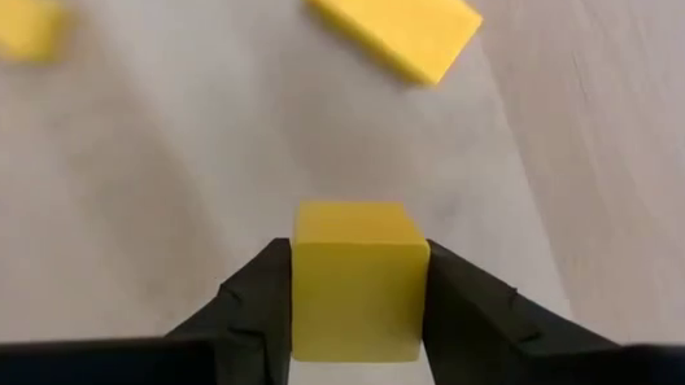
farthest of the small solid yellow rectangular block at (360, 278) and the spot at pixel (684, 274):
spot at pixel (684, 274)
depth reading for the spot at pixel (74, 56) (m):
0.16
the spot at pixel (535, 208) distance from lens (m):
0.20
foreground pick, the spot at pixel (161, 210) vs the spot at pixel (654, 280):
spot at pixel (161, 210)
